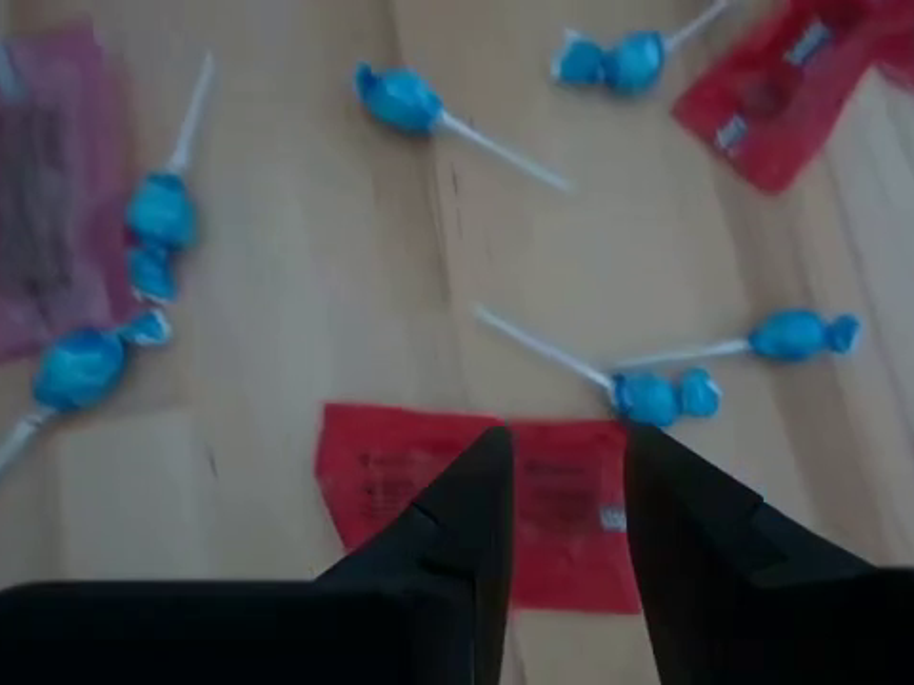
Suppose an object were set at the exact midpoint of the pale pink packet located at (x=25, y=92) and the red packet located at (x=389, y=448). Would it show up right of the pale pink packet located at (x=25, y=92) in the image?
Yes
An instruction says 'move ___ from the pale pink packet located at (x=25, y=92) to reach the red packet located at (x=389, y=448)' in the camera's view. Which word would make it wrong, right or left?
Left
